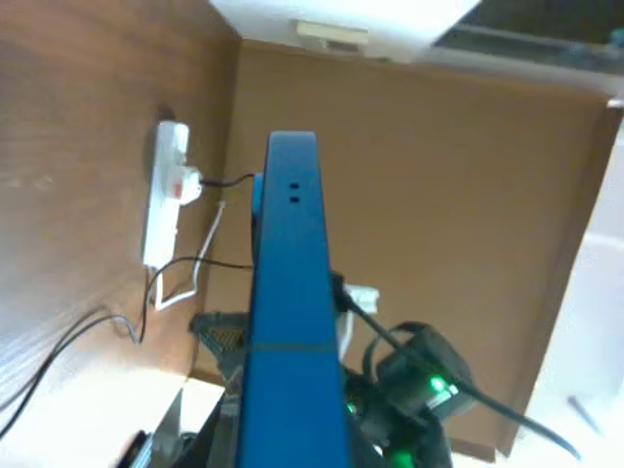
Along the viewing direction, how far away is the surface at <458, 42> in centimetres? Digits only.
86.5
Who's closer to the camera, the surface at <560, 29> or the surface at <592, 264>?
surface at <560, 29>
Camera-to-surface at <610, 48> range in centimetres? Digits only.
80.2
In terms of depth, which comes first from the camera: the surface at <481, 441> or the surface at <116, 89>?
surface at <116, 89>
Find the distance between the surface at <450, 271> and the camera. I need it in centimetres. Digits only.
96.0
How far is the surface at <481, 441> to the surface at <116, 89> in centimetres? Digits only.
107.1
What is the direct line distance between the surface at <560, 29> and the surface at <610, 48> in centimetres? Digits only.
12.8
